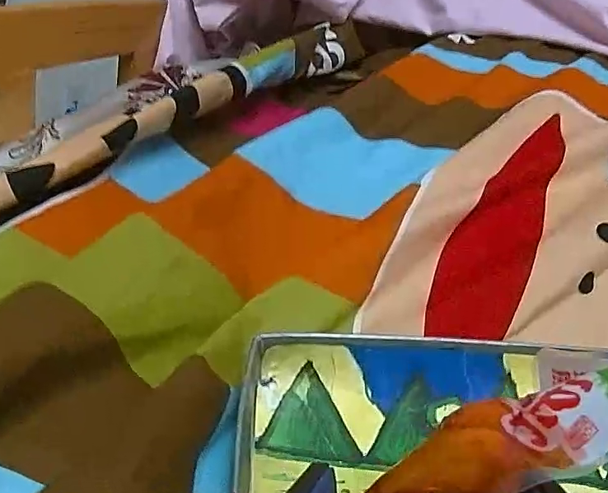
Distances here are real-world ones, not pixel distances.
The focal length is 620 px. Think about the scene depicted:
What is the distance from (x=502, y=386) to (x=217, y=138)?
26.3 cm

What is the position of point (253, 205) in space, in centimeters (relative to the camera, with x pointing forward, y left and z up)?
(34.1, 2.9, 2.3)

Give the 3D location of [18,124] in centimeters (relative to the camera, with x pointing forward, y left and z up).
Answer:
(44.4, 23.0, 10.1)

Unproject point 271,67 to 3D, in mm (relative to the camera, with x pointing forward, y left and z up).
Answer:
(505, 31, 151)

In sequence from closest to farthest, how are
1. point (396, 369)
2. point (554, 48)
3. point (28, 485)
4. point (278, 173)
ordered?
point (28, 485), point (396, 369), point (278, 173), point (554, 48)

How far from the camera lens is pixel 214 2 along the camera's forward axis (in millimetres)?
587

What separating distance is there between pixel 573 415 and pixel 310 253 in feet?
0.697

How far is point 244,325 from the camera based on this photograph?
0.277 m

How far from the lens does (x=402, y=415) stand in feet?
0.867

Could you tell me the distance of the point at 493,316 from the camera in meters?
0.310

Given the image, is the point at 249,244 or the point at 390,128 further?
the point at 390,128

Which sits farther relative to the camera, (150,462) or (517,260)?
(517,260)

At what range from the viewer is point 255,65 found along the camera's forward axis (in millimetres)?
490

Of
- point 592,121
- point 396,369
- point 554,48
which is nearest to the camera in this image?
point 396,369

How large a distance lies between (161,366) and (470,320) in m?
0.162

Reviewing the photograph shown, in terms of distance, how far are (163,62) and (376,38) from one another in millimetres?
226

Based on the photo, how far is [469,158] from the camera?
1.205 feet

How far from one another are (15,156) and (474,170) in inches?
12.31

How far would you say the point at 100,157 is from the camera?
1.172ft

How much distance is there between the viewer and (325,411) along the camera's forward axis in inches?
10.31

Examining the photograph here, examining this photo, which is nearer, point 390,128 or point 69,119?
point 390,128

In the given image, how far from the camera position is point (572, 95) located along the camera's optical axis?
43.0 cm

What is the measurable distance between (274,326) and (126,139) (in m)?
0.172
